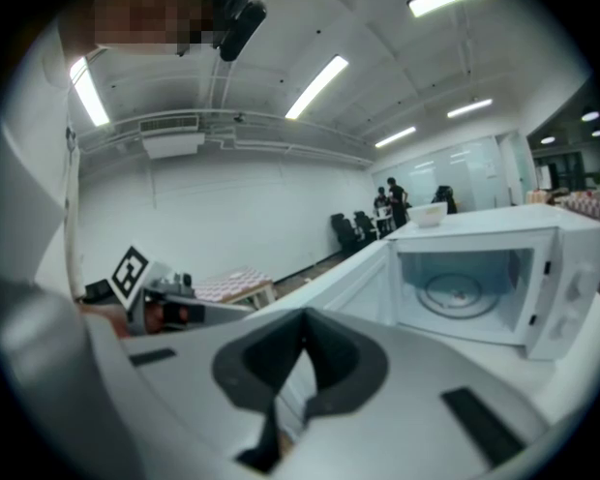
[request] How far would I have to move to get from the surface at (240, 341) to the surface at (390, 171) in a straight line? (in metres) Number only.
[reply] 6.15
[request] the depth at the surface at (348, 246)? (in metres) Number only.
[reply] 3.02
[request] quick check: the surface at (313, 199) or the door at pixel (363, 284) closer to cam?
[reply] door at pixel (363, 284)
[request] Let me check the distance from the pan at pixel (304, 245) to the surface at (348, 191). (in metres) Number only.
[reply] Not found
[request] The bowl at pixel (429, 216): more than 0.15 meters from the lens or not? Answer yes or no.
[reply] Yes
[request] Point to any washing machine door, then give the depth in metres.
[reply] Not found
